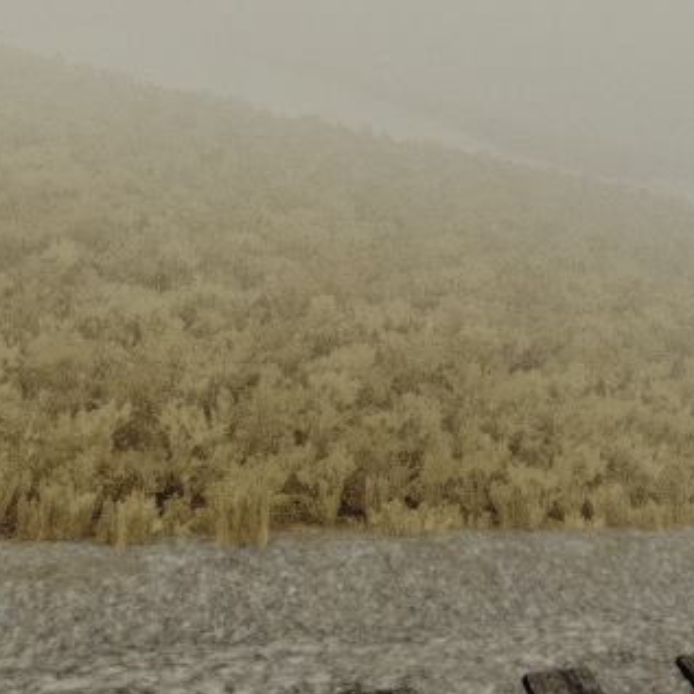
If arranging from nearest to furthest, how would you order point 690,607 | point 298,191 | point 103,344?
point 690,607
point 103,344
point 298,191

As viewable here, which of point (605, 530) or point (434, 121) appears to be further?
point (434, 121)

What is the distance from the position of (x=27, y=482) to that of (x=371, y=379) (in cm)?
323

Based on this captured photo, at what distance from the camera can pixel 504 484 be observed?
6.90m

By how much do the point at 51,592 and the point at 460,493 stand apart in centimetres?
314

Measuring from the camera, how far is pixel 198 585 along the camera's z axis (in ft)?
15.6

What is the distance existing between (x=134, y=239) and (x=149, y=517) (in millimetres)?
5210

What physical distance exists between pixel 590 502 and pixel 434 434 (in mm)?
1590

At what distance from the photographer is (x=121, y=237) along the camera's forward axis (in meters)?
9.91

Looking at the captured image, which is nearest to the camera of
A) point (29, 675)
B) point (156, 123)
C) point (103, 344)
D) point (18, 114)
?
point (29, 675)

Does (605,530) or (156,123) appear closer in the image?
(605,530)

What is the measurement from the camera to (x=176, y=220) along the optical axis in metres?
12.0

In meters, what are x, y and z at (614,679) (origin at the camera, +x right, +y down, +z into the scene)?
(1.59, 1.90, 4.32)

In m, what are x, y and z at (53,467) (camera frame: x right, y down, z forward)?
(-2.05, 0.78, 5.86)

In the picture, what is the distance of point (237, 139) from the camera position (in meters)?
18.6

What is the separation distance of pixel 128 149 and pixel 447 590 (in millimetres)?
13756

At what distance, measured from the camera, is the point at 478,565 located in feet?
17.2

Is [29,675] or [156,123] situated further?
[156,123]

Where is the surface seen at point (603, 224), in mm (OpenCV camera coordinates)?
(7920, -3739, 20418)

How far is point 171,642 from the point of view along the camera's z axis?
14.4 ft

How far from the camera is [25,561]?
4.75 metres

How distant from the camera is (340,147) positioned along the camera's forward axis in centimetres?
2210
